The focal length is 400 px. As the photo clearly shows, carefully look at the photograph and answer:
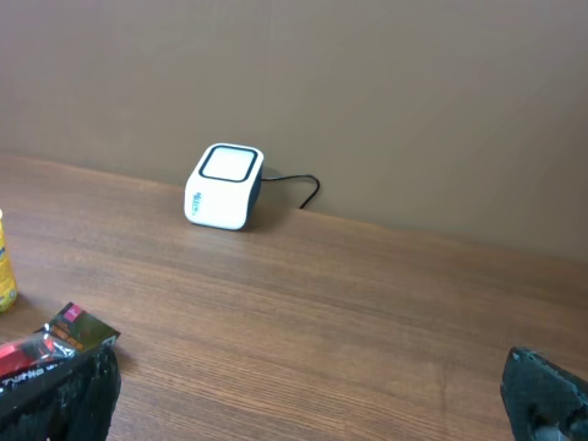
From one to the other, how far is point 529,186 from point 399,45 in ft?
0.915

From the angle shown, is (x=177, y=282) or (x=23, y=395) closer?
(x=23, y=395)

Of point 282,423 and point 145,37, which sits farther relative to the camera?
point 145,37

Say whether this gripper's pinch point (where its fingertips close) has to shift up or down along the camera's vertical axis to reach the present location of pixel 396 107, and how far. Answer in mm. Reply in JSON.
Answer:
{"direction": "up", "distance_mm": 199}

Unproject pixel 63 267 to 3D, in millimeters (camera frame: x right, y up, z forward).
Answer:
(-251, -51, 442)

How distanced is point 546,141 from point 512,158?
0.159ft

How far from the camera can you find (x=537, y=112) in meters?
0.526

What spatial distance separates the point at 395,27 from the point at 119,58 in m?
0.428

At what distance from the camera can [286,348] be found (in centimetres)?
36.3

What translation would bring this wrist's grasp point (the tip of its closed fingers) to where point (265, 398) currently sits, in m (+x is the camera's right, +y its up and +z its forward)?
(-0.026, -0.105, 0.217)

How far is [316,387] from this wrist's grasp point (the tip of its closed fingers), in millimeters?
254

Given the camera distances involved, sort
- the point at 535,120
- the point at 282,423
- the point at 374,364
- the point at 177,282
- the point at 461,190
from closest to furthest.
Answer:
the point at 282,423, the point at 374,364, the point at 177,282, the point at 535,120, the point at 461,190

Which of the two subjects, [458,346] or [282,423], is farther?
[458,346]

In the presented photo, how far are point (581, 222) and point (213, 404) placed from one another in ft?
1.883

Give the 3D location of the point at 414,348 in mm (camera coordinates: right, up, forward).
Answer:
(117, -124, 378)

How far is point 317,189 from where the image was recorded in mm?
650

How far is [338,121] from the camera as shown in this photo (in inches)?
23.49

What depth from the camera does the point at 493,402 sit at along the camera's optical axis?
32.8cm

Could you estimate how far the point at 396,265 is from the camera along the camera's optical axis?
1.702ft

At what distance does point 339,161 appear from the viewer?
24.45 inches

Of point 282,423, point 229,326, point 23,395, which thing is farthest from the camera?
point 229,326

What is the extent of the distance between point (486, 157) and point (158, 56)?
52.0 cm

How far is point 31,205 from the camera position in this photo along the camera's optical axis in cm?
56.7

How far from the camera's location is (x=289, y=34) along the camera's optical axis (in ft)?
1.850

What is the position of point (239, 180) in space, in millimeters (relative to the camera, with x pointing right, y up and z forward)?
(-75, 55, 555)

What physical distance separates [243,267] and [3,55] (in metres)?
0.582

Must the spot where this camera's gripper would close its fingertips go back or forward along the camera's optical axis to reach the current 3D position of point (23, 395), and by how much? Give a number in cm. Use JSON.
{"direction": "back", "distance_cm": 2.6}
